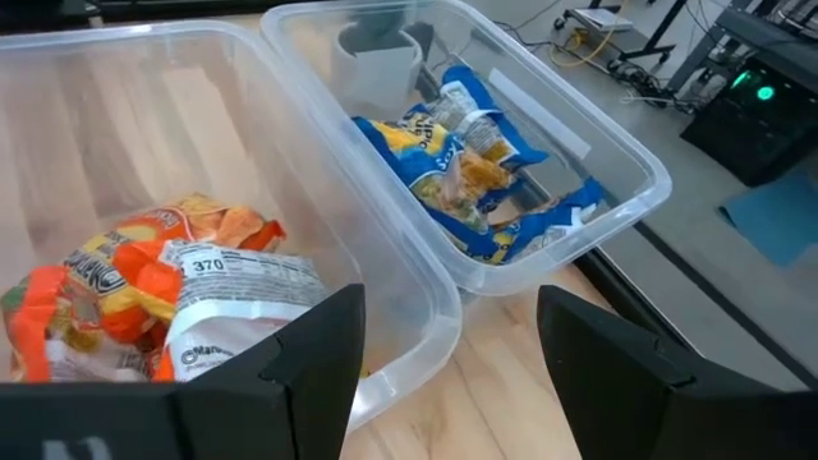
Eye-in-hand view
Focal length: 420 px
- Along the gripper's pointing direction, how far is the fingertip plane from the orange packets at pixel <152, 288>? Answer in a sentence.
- Projected onto the approach axis, the distance from the fingertips to the orange packets at pixel <152, 288> comes to 7 centimeters.
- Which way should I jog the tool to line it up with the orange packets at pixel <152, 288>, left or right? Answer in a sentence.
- Horizontally, the orange packets at pixel <152, 288> is offset from the gripper to the left.
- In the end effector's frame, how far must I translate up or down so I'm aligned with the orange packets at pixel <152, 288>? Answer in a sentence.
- The TCP, moving up or down in gripper coordinates to center on the orange packets at pixel <152, 288>, needs to go 3 centimeters down.
